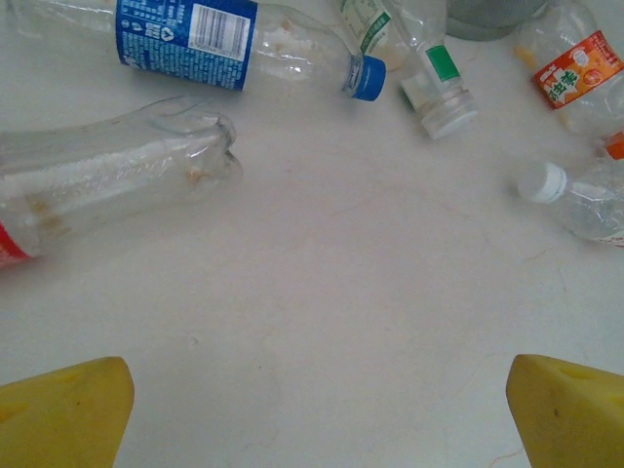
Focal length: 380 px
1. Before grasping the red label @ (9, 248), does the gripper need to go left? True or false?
true
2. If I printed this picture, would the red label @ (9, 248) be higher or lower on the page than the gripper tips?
higher
